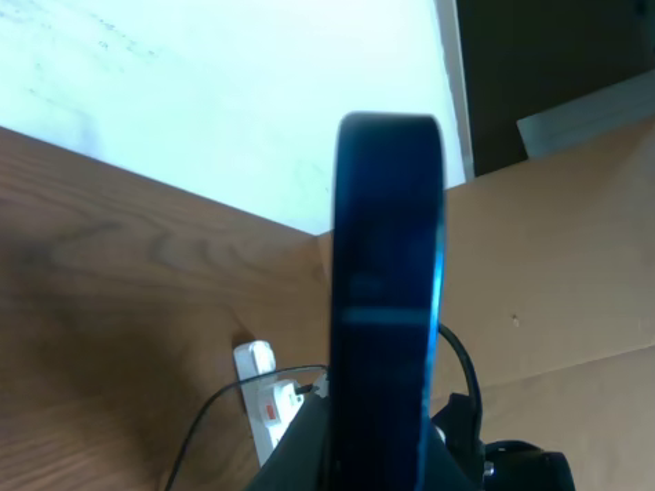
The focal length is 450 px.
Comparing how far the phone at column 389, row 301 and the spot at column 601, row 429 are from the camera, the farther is the spot at column 601, row 429.
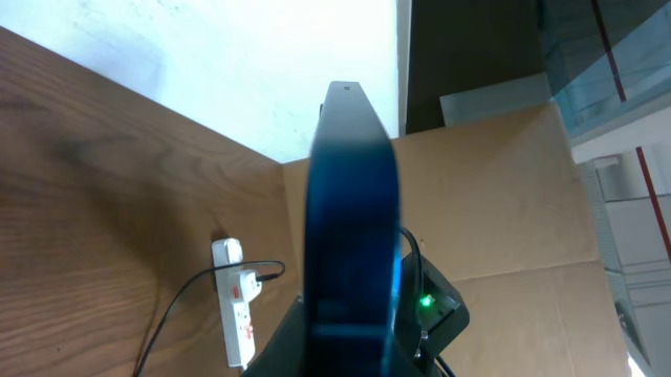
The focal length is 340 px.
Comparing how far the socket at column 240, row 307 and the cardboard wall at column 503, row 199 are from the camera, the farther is the cardboard wall.
